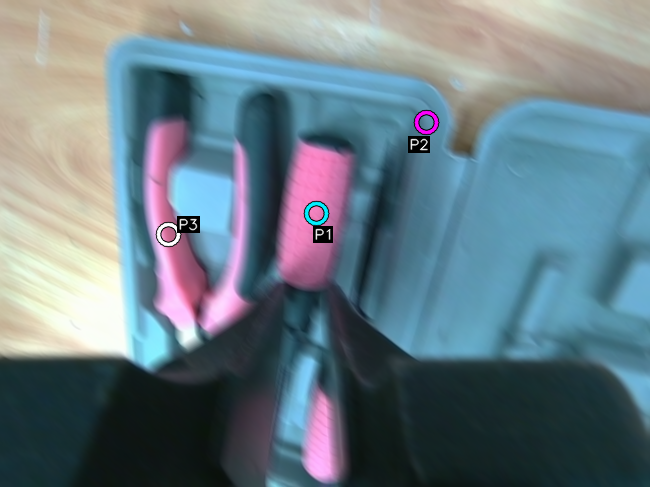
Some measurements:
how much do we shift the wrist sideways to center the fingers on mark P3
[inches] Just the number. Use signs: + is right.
-2.2
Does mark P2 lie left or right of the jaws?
right
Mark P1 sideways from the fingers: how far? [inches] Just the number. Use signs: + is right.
+0.2
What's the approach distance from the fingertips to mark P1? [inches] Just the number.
0.6
